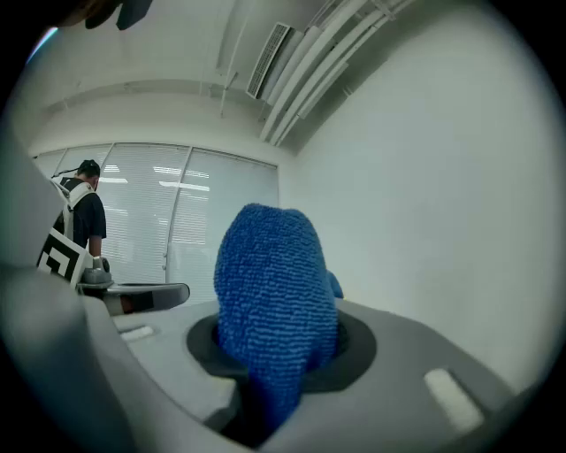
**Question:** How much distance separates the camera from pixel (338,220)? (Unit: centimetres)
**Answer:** 107.9

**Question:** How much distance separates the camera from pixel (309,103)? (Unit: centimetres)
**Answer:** 119.6

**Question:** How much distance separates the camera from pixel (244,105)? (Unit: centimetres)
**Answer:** 178.7

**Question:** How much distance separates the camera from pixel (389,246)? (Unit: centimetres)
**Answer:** 69.0

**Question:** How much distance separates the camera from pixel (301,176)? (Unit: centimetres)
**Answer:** 169.0

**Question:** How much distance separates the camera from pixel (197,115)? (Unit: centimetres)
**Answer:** 136.8

